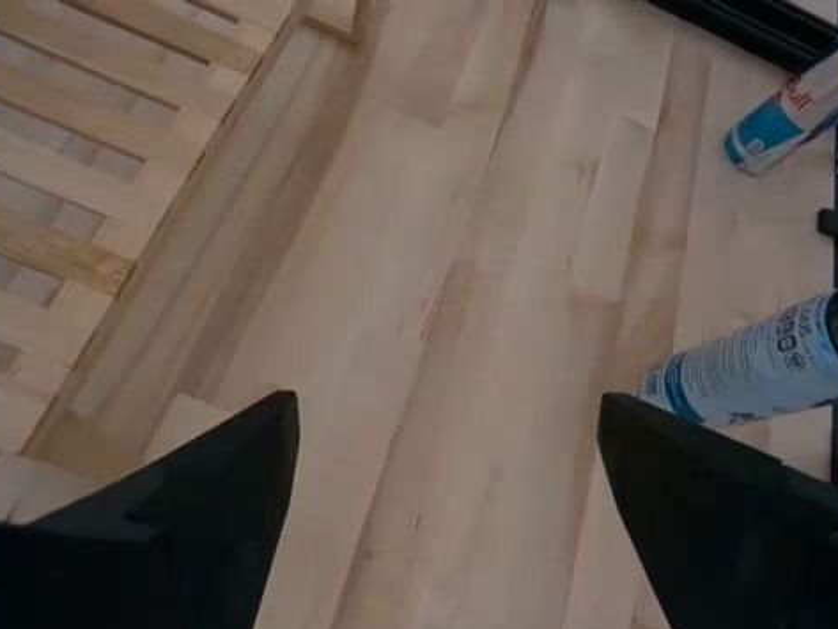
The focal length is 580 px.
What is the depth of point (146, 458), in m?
0.332
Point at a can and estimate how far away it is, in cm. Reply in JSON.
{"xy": [831, 351], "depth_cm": 28.2}
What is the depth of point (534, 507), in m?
0.378
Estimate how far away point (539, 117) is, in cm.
50.0
